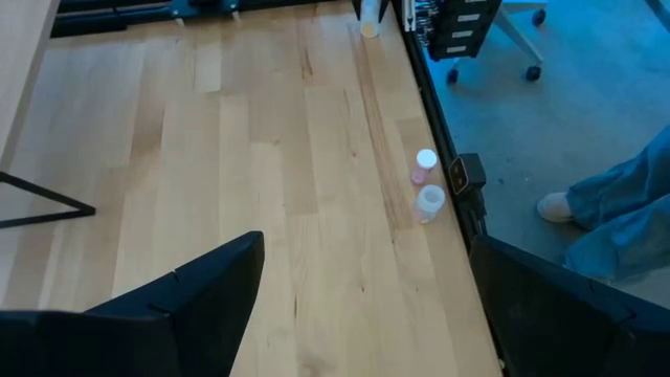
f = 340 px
Question: Quick sanity check: is the small bottle located at 426,157 closer than 80cm to the end effector tips? Reply YES or NO.
Answer: YES

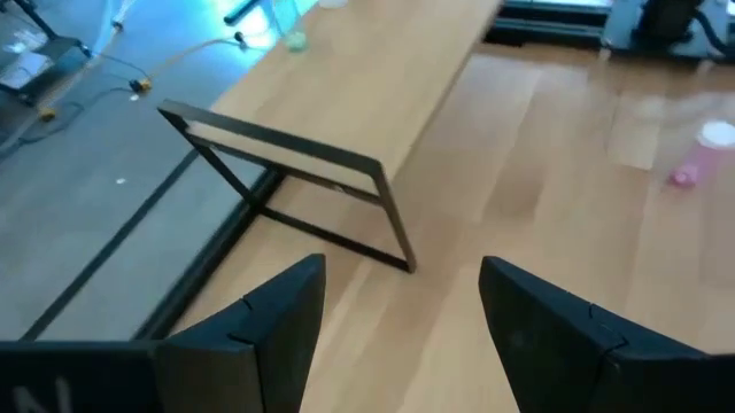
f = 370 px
Question: Quick sanity check: is the small bottle located at 716,139 closer than 20cm to the end effector tips? Reply YES or NO.
Answer: NO

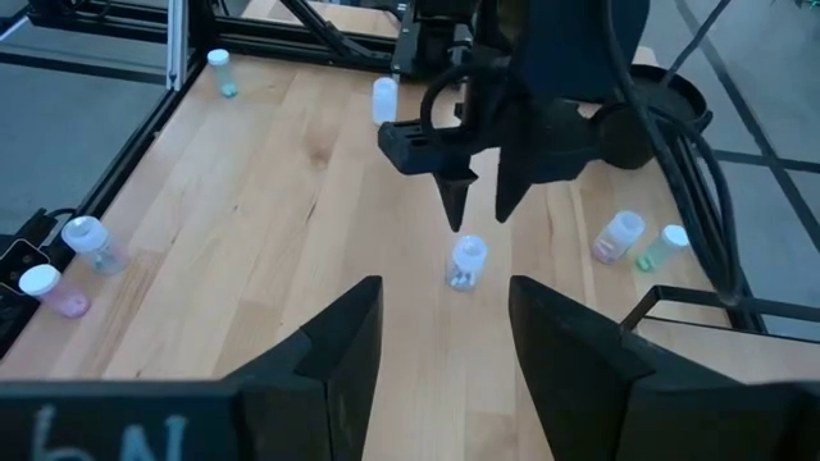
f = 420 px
Question: Quick sanity check: is the small medicine bottle located at 86,236 closer than 100cm to the end effector tips? Reply YES or NO.
Answer: YES

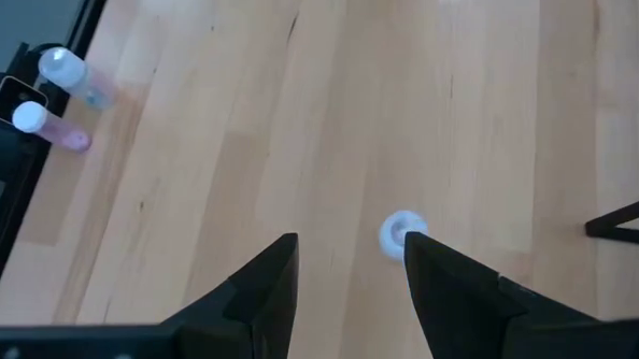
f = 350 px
Question: Quick sanity check: is the small bottle located at 34,120 closer than 20cm to the end effector tips? Reply YES or NO.
Answer: NO

